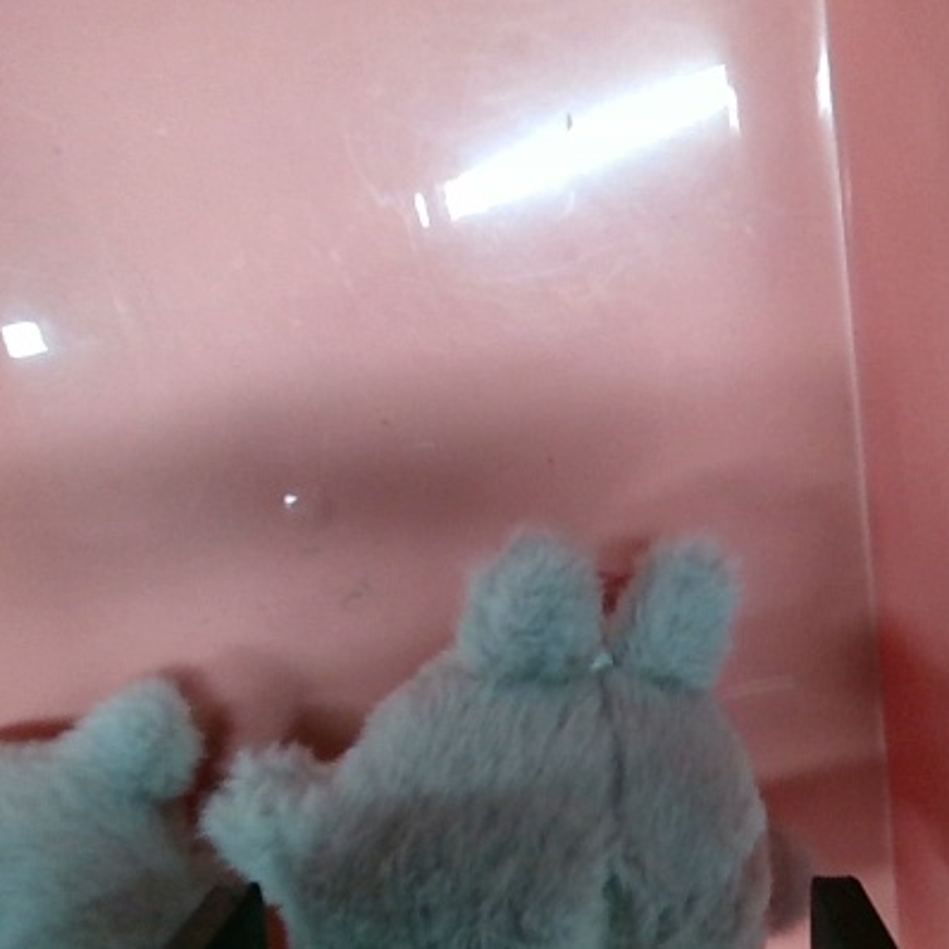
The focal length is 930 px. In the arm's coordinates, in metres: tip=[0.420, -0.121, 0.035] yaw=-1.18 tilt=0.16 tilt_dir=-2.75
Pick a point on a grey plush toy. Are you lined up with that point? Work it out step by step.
Grey plush toy: at (523, 842)
Where the gripper would land: (538, 897)
Gap right in the image ≈ -0.001 m
Gap up in the image ≈ 0.024 m
Image right, in the arm's axes = (cos(yaw), sin(yaw)) = (cos(-1.18), sin(-1.18)) = (0.381, -0.925)
Image up, in the arm's axes = (-sin(yaw), cos(yaw)) = (0.925, 0.381)
Move = gap right × image right + gap up × image up = -0.001 × (0.381, -0.925) + 0.024 × (0.925, 0.381) = (0.022, 0.010) m
Goal = tip + move = (0.420, -0.121) + (0.022, 0.010) = (0.442, -0.111) m
Distance to move = √(0.022² + 0.010²) = 0.024 m
Lined up (within 0.02 m)? 0.024 ≥ 0.02, so no
